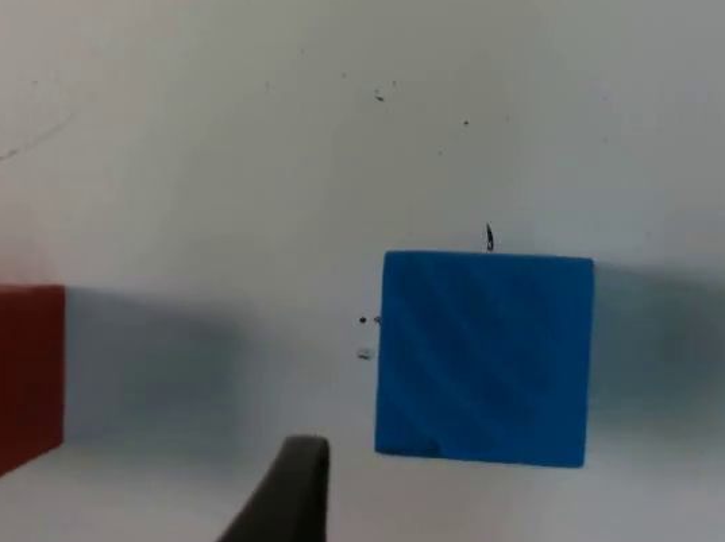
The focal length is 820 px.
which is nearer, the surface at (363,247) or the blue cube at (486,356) The blue cube at (486,356).
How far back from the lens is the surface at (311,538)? ~90 millimeters.
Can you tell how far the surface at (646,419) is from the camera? ~236 millimeters.
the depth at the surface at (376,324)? ~244 millimeters.
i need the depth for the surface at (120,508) ~253 millimeters.
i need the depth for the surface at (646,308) ~236 millimeters.
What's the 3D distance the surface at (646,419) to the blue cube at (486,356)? ~73 millimeters.
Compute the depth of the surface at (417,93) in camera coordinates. ~243 millimeters.
